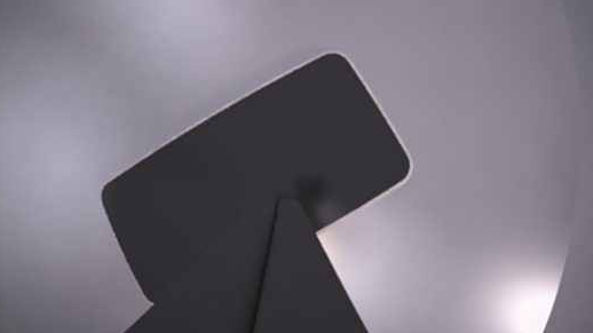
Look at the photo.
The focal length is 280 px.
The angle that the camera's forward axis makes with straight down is 5 deg.
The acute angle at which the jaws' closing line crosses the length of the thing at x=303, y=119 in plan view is 31 deg.
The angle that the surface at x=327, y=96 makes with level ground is 0 deg.
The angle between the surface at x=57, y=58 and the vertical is 90 deg.
